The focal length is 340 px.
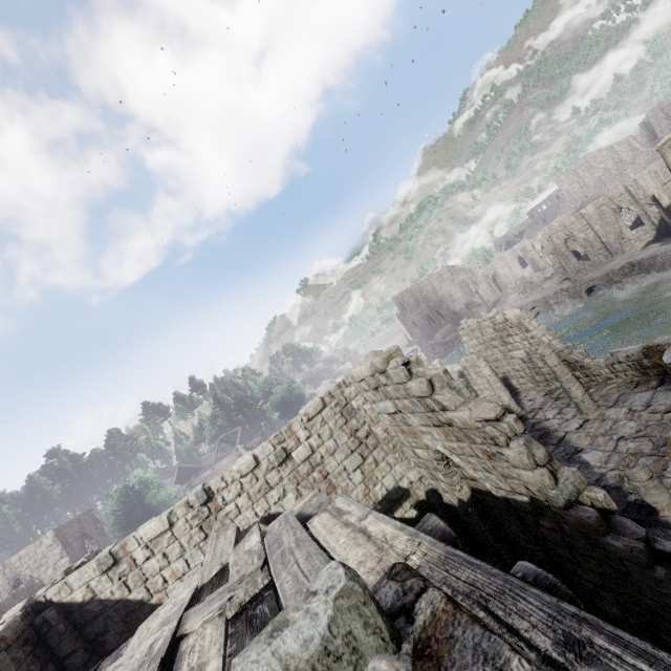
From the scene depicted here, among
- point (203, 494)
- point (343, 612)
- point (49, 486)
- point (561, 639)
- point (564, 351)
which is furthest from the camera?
point (49, 486)

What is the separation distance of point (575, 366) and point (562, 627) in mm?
17239

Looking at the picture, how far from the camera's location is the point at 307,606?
127 centimetres

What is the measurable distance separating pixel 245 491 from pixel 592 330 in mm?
32606

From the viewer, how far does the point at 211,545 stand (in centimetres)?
754

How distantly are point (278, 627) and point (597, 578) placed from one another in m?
8.11

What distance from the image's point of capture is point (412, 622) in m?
1.39

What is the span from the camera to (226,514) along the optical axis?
364 inches

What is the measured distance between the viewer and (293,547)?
487 cm

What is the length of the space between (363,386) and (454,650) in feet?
30.8

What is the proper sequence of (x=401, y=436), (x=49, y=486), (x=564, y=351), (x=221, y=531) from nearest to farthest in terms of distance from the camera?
(x=221, y=531) < (x=401, y=436) < (x=564, y=351) < (x=49, y=486)

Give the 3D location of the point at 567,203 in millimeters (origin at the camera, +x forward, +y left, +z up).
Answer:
(68062, -47112, 26693)

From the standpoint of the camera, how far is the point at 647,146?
2104 inches

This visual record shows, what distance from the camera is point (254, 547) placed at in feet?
20.8

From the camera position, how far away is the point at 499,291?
6319 centimetres

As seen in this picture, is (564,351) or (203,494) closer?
(203,494)

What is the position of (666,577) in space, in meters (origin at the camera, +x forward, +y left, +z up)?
(5.04, -4.97, -3.63)

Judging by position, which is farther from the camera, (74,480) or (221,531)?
(74,480)

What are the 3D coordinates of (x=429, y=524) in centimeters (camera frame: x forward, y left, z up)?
(330, -92, -186)

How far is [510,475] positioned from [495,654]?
22.0ft

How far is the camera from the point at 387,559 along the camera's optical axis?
9.50 feet

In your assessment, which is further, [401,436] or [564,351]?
[564,351]

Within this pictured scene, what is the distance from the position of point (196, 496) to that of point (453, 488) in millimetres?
6990
